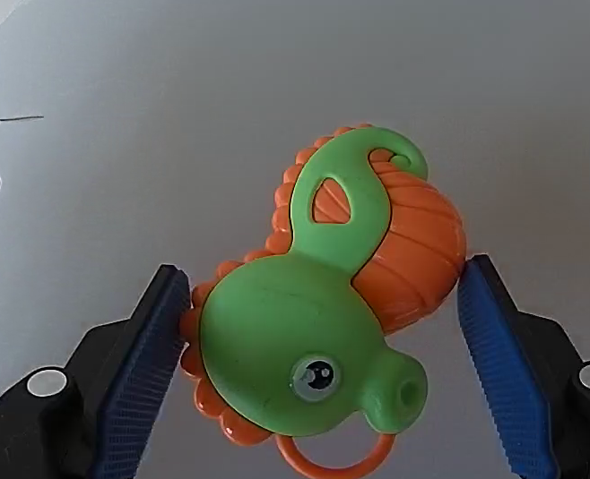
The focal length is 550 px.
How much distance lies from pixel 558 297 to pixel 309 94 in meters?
0.150

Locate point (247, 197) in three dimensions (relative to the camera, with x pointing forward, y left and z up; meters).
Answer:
(0.241, 0.021, 0.018)

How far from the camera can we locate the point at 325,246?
11.5 cm

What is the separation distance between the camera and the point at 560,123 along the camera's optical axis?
22.0 centimetres

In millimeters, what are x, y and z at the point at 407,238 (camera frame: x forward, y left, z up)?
(113, -23, 0)

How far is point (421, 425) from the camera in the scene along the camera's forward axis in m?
0.180

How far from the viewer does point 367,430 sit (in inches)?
7.25

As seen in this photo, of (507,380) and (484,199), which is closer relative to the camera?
(507,380)

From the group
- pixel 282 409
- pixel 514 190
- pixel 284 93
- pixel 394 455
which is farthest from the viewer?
pixel 284 93

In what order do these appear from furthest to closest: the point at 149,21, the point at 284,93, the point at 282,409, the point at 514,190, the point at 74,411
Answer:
1. the point at 149,21
2. the point at 284,93
3. the point at 514,190
4. the point at 282,409
5. the point at 74,411

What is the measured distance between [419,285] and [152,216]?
0.165m

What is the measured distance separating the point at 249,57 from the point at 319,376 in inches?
8.72

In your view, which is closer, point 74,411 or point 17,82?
point 74,411

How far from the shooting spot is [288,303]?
10.5 cm

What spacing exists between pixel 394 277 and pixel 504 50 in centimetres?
18.7

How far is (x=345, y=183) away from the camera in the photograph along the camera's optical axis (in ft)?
0.388

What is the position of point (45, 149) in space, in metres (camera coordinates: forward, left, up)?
(0.288, 0.143, 0.046)

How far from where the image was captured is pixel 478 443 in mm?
172

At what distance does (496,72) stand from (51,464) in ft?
0.799

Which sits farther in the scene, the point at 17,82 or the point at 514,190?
the point at 17,82

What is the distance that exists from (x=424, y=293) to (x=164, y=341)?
5.3 cm

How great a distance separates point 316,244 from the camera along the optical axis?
0.116 meters

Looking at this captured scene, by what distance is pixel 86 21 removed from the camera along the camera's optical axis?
343 millimetres
